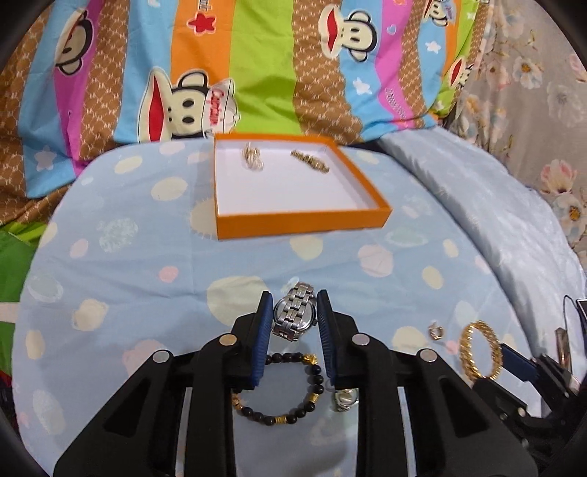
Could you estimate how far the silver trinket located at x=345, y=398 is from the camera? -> About 5.3 inches.
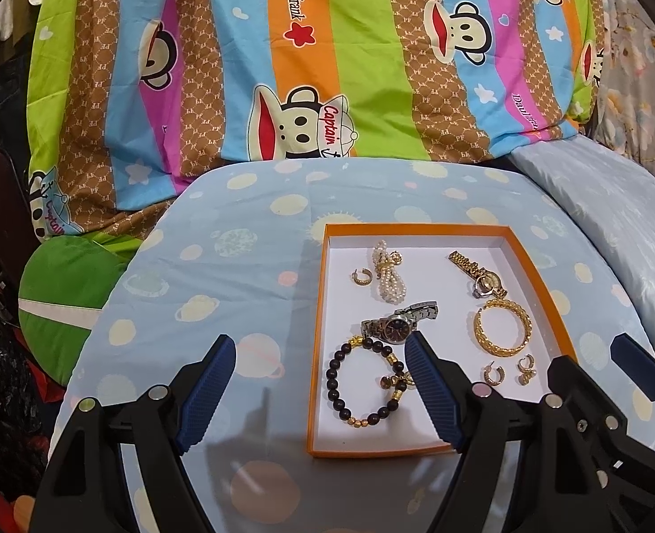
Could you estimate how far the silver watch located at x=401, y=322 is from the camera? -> About 7.9 inches.
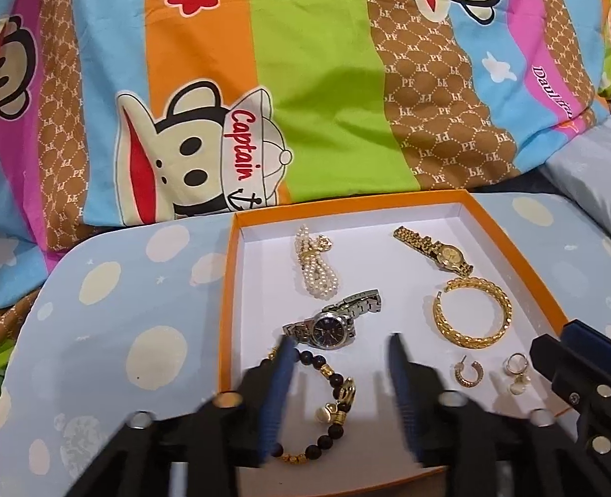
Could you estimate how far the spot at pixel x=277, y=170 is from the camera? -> About 13.5 inches.
